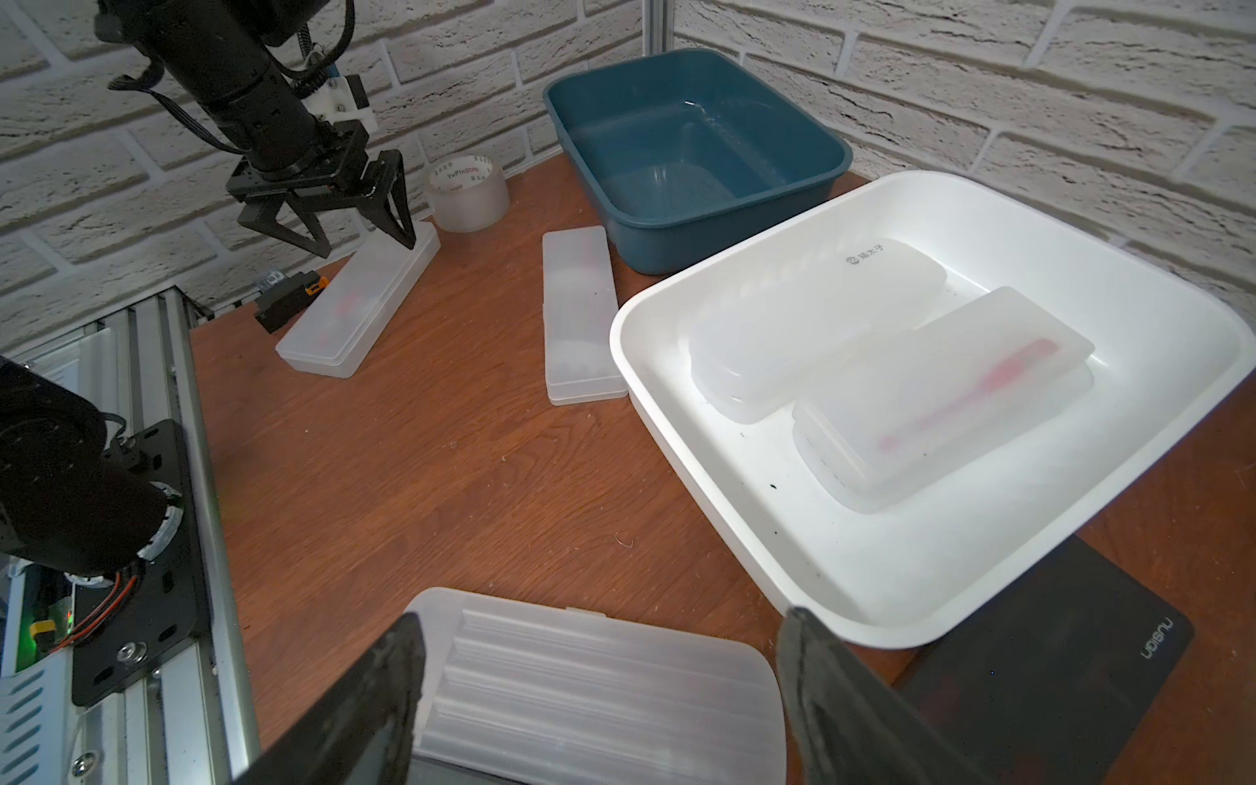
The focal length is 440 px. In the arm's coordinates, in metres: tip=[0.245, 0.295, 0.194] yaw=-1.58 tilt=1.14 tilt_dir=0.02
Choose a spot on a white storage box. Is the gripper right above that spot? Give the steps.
White storage box: pixel (891, 574)
Going straight down, the gripper lands at: (628, 710)
Offset right in the picture ≈ 0.162 m
Offset up in the picture ≈ 0.065 m
Picture right, in the arm's axes = (cos(yaw), sin(yaw)) = (cos(-1.58), sin(-1.58)) = (-0.009, -1.000)
Picture up, in the arm's axes = (-sin(yaw), cos(yaw)) = (1.000, -0.009)
Move = offset right · picture right + offset up · picture up = 0.162 · (-0.009, -1.000) + 0.065 · (1.000, -0.009) = (0.064, -0.163) m
New position = tip + move = (0.245, 0.295) + (0.064, -0.163) = (0.309, 0.132) m
Length of the move = √(0.064² + (-0.163)²) = 0.175 m
Lined up (within 0.02 m)? 0.175 ≥ 0.02, so no
